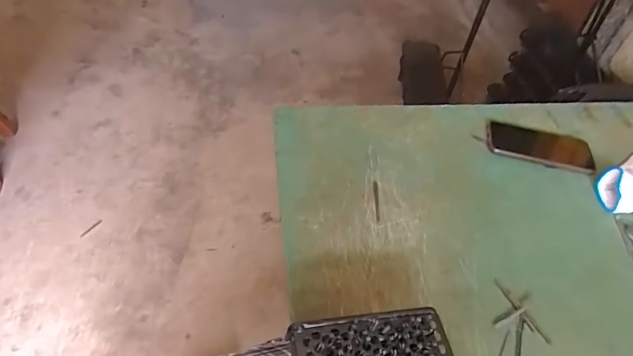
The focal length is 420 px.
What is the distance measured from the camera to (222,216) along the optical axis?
1286mm

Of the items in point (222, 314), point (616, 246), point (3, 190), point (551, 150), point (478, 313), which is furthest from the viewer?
point (3, 190)

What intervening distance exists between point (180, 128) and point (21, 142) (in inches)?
21.09

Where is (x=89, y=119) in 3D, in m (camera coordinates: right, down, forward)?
(-0.835, -0.213, 1.542)

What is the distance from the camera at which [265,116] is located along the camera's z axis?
1.575 m

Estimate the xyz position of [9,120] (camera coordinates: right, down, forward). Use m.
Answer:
(-1.099, -0.205, 1.499)

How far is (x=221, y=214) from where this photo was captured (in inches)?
50.77

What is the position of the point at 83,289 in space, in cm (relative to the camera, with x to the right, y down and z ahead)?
(-61.2, 29.1, 109.9)

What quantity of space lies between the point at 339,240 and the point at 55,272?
0.990 metres

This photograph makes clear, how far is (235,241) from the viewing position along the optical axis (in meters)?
1.221

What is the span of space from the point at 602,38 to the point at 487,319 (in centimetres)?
126.2

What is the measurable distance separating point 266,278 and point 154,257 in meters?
0.321

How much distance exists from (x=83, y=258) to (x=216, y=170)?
1.511 ft

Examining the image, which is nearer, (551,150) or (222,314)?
(551,150)

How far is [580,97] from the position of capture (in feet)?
2.536

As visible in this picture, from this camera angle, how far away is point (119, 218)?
1.266 m

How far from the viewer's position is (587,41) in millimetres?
1244

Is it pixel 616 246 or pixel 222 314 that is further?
pixel 222 314

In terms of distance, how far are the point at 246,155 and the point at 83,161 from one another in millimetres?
525

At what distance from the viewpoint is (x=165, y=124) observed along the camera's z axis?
1.547 meters

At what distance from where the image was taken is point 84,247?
3.847ft

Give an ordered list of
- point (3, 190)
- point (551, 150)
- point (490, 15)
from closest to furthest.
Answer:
point (551, 150)
point (3, 190)
point (490, 15)

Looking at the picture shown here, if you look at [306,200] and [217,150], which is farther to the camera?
[217,150]
